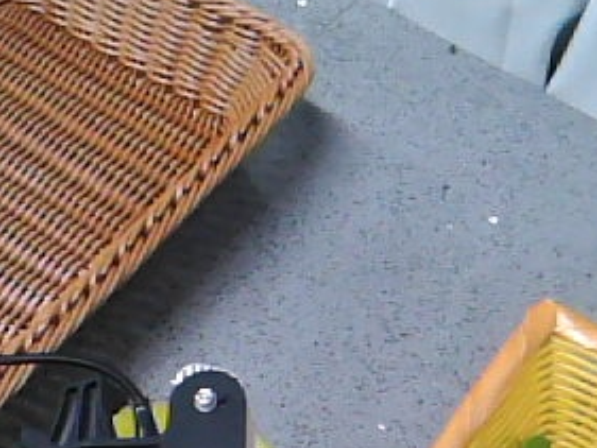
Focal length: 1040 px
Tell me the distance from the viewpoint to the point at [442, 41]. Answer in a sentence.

The distance between the lens and the point at [442, 41] is 67.9 cm.

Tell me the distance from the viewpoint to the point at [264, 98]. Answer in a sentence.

The distance between the lens and the point at [264, 98] is 53.6 cm.

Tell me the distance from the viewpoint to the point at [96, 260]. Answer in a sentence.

The distance between the lens and the point at [96, 260] is 46.0 cm.

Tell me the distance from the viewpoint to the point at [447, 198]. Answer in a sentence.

The distance between the lens and the point at [447, 198] is 59.8 cm.

